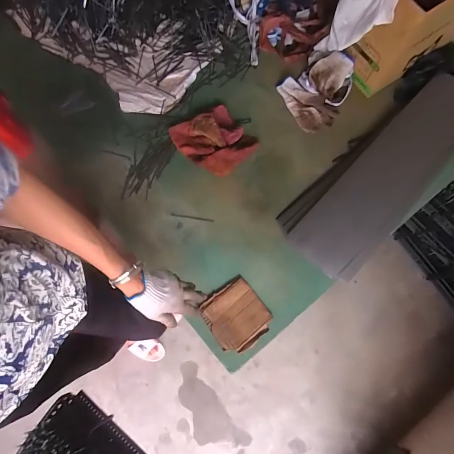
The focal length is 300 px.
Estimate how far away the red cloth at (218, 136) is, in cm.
74.6
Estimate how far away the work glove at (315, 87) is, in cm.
76.6
